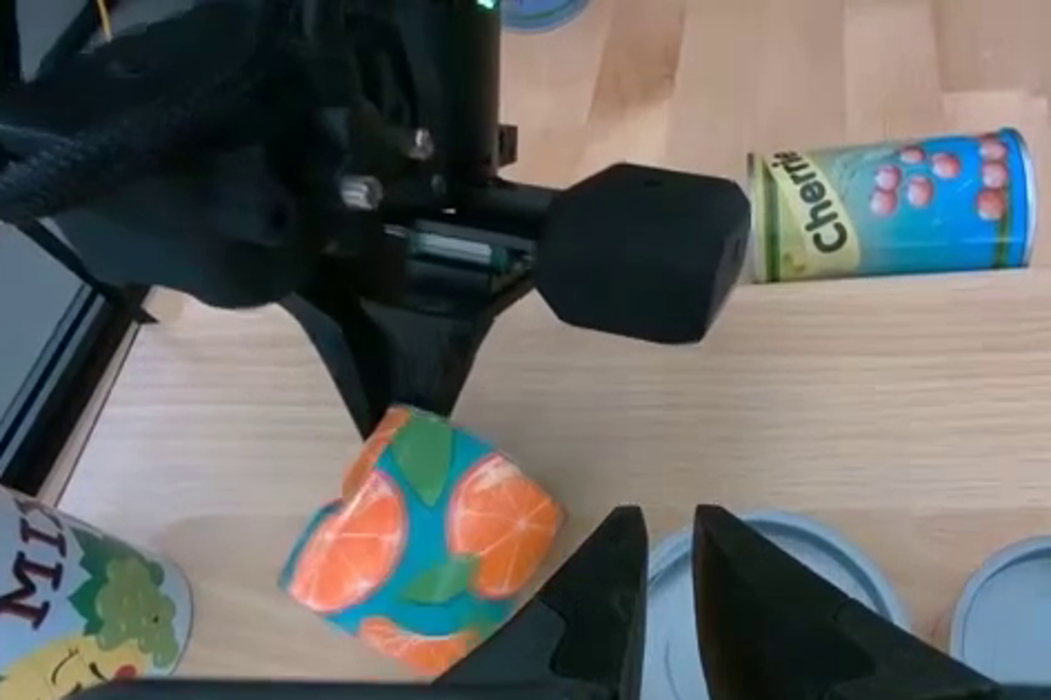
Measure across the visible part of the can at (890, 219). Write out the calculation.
Actual size ≈ 5.0 cm
Edge pixels: (886, 143), (894, 274)
Apparent size = √((894 - 886)² + (274 - 143)²) = 131 px
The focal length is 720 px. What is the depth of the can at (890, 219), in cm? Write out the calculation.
Distance = focal length · actual size / apparent size = 720 · 5.0 / 131 = 27.5 cm
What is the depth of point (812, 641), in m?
0.066
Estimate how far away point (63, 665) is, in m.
0.202
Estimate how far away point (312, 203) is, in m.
0.133
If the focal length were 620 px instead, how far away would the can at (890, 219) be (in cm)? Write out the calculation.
Distance = focal length · actual size / apparent size = 620 · 5.0 / 131 = 23.7 cm
